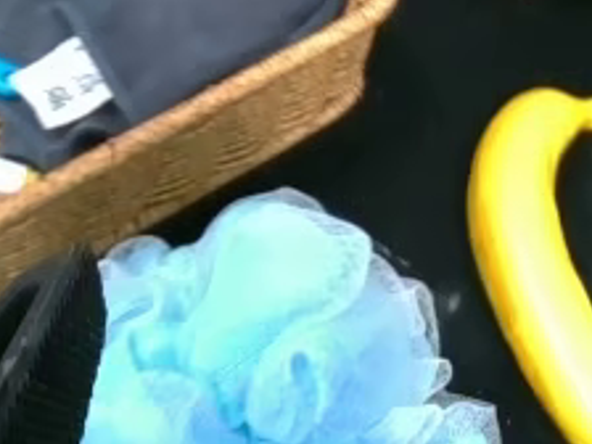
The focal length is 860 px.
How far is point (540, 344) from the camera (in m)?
0.34
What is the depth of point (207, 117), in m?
0.30
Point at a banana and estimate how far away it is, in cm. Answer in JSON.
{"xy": [543, 307], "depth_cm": 33.6}
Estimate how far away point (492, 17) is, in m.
0.43
